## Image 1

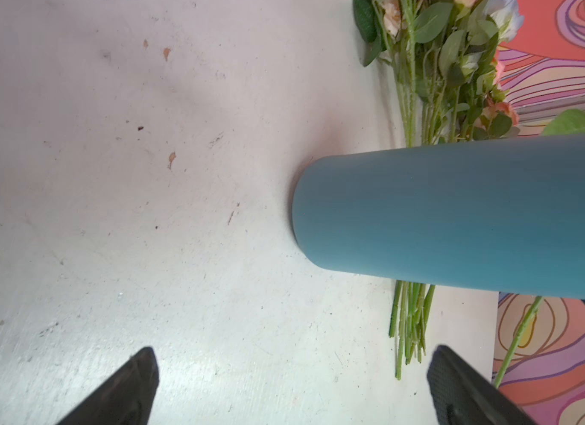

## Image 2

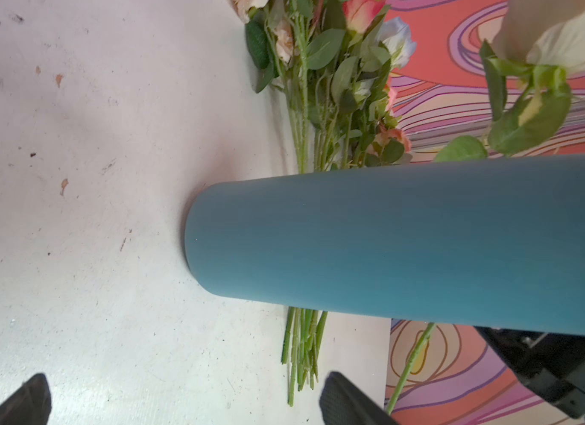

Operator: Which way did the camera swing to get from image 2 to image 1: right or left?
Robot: Left
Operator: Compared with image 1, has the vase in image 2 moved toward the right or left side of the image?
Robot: Left
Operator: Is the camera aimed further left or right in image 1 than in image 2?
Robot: Left
